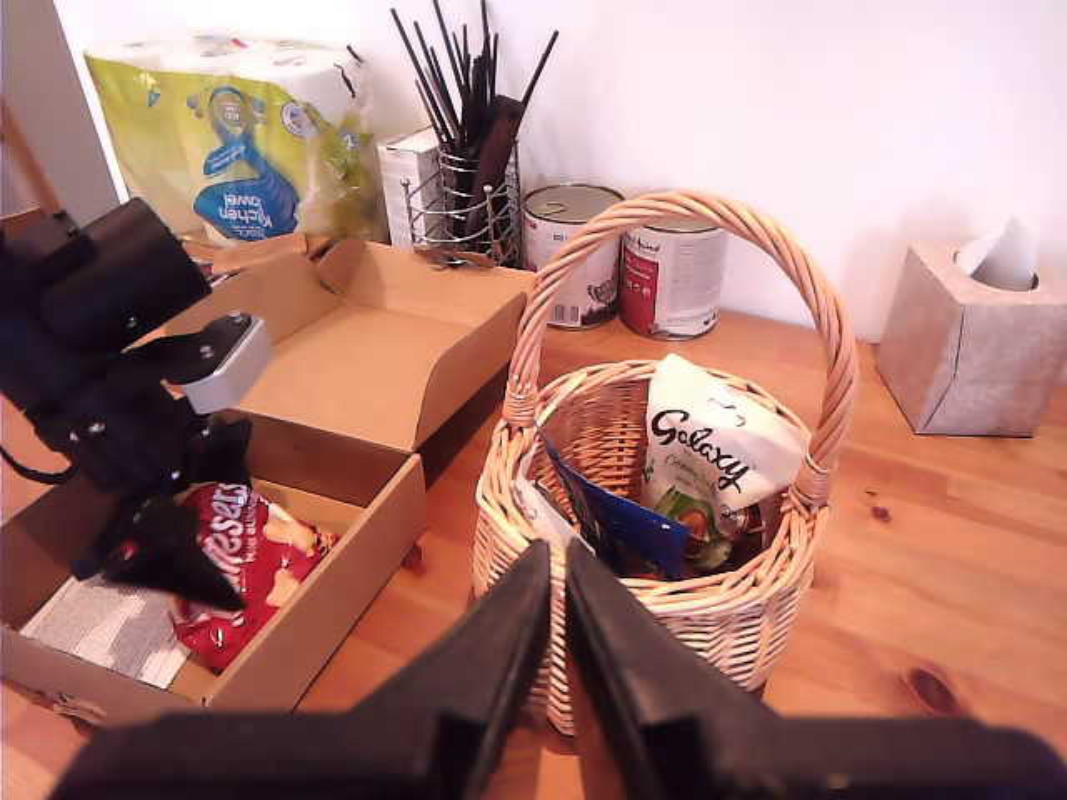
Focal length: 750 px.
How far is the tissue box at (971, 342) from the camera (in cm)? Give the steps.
Real size ≈ 16.1 cm
Endpoints: (971, 242), (971, 435)
Size in the image = 435 − 242 = 193 px
Distance from the camera = focal length × real size / size in the image = 750 × 16.1 / 193 = 62.6 cm
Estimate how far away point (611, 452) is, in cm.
53.4
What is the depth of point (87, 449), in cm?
36.0
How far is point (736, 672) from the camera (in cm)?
36.5
